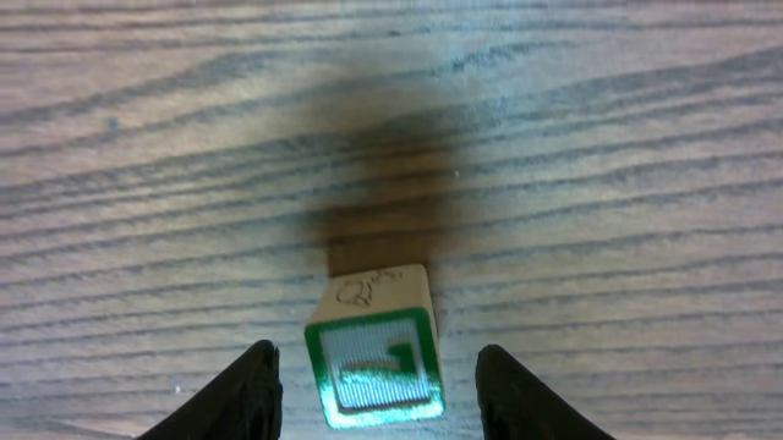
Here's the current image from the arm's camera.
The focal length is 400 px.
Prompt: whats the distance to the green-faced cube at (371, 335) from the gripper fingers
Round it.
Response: around 1 cm

